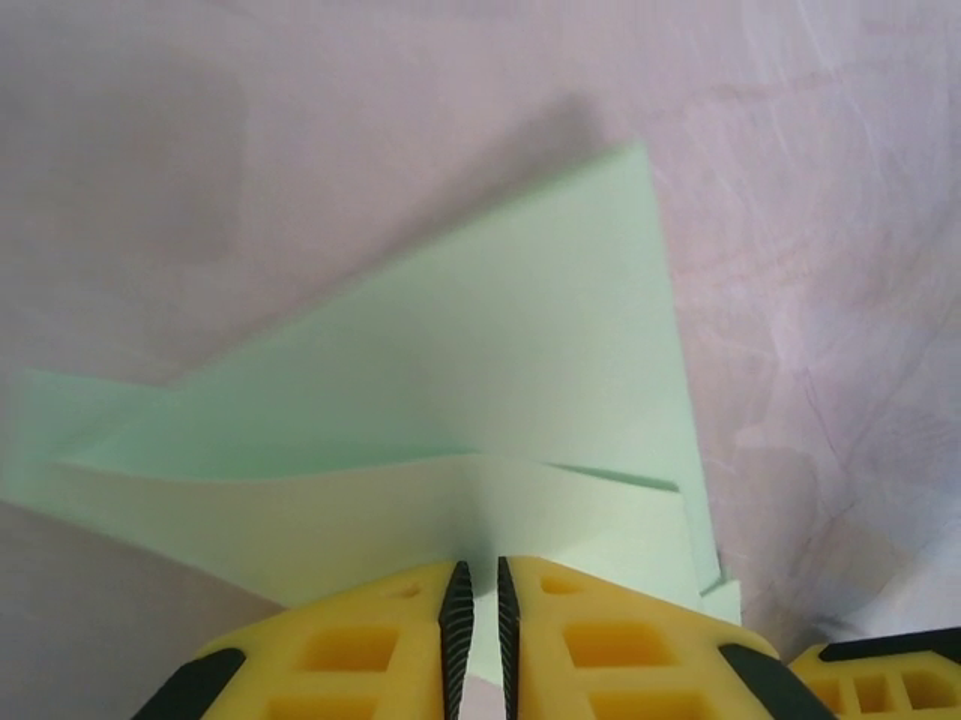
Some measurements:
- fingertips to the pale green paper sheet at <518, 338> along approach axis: 0.8 centimetres
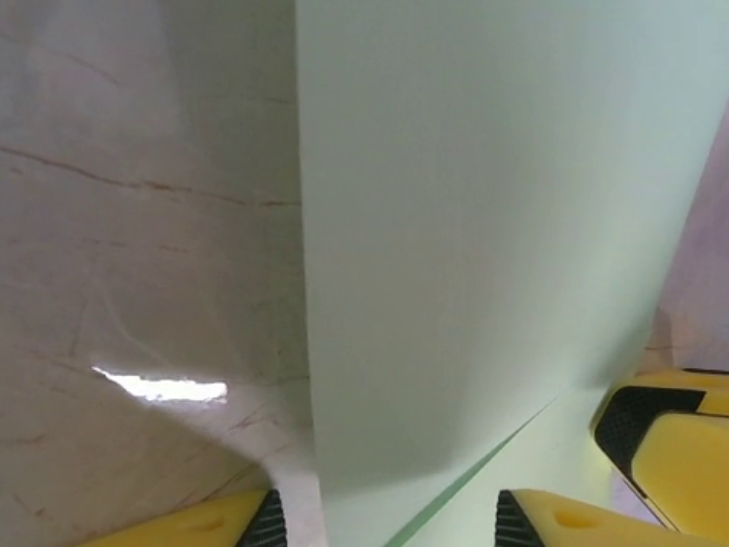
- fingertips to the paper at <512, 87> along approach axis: 1.6 centimetres
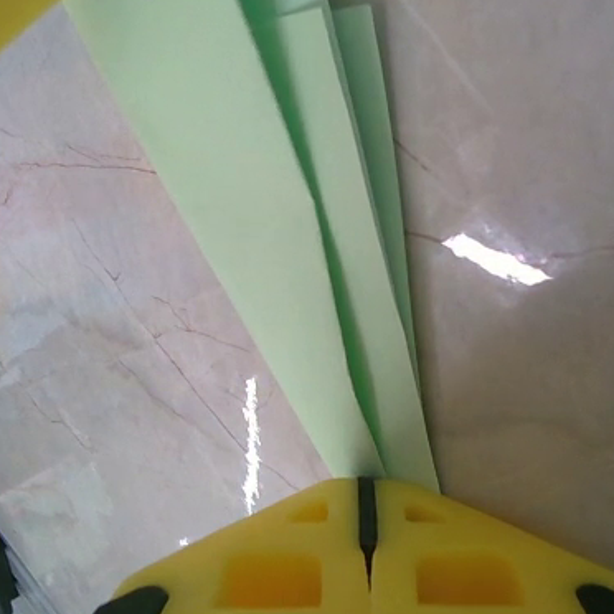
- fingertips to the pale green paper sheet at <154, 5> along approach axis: 1.9 centimetres
